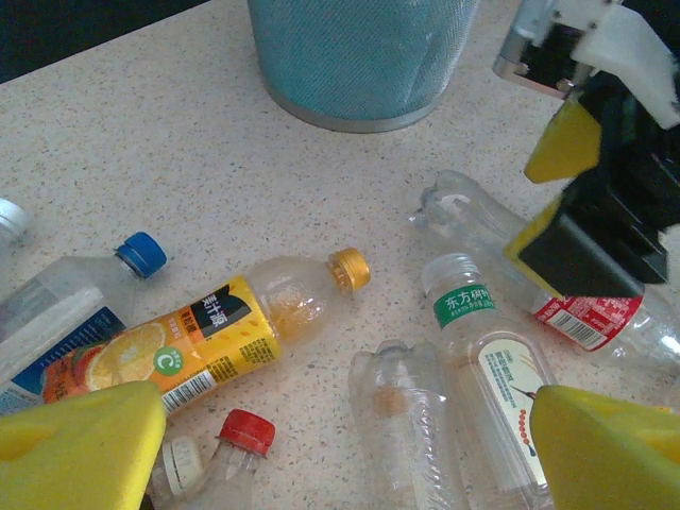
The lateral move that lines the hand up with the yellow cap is 3 millimeters right.
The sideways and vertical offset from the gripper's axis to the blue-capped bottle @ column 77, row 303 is 169 millimeters left and 71 millimeters down.
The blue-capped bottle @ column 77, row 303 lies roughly 233 millimeters from the fingertips.
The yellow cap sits 289 millimeters from the camera.
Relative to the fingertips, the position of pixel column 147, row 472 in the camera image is lower.
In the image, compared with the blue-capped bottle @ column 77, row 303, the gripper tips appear lower.
